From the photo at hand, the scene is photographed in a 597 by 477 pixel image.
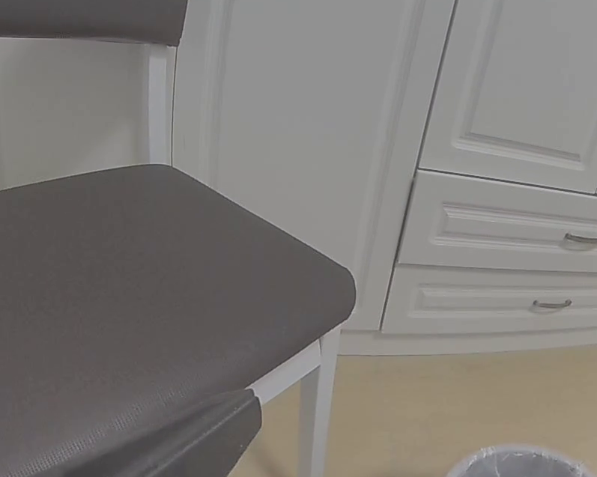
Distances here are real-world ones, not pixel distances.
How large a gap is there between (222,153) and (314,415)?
0.414 metres

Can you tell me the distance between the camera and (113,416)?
20.6 cm

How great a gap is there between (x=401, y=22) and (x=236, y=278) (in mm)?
444

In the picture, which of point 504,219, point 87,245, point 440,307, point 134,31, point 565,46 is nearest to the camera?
point 87,245

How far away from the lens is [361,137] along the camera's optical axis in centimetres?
60.6

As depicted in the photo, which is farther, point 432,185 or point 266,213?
point 266,213

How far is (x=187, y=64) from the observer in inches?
22.31

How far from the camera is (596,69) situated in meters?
0.511

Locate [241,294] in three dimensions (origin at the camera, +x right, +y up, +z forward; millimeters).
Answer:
(-44, -43, 308)

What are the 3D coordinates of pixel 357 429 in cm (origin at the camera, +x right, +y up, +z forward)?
(9.2, -35.3, 68.3)

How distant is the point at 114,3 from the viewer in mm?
421

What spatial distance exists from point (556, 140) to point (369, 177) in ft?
1.171

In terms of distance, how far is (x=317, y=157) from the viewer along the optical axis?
24.69 inches

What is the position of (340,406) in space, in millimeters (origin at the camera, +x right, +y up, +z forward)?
(67, -327, 734)

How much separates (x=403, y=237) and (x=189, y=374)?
0.515 m

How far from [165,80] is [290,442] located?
0.605m

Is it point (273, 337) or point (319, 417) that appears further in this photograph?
point (319, 417)

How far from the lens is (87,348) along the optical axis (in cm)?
24.4

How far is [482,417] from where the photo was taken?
2.264ft

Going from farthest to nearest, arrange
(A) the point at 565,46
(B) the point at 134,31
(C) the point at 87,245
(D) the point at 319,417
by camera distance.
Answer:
1. (A) the point at 565,46
2. (B) the point at 134,31
3. (D) the point at 319,417
4. (C) the point at 87,245

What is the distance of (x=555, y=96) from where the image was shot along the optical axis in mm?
545

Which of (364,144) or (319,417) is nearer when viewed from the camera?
(319,417)

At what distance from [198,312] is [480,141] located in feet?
1.753
